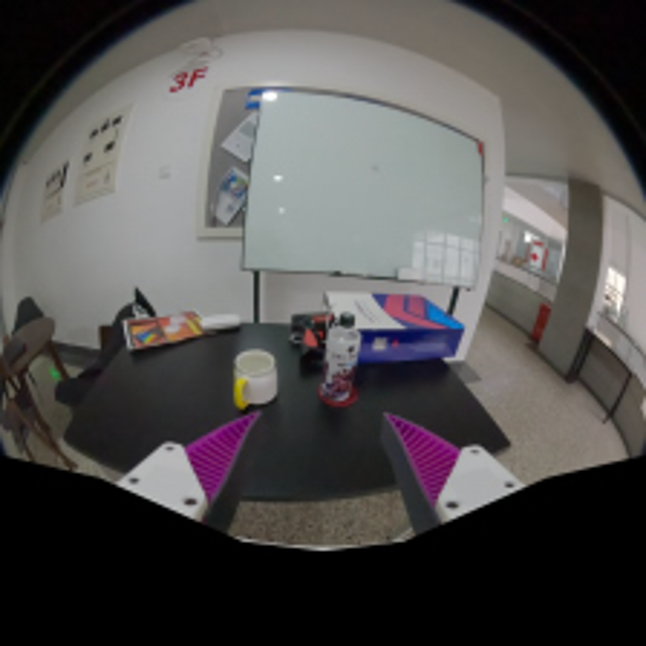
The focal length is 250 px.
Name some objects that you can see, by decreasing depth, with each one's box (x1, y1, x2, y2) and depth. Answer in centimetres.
bulletin board: [196, 87, 257, 236]; 113.7 cm
whiteboard: [242, 89, 485, 288]; 96.0 cm
black and red object: [291, 311, 335, 358]; 72.4 cm
blue cardboard box: [323, 291, 464, 363]; 68.0 cm
white mug: [234, 349, 277, 410]; 51.9 cm
plastic bottle: [320, 311, 360, 401]; 46.1 cm

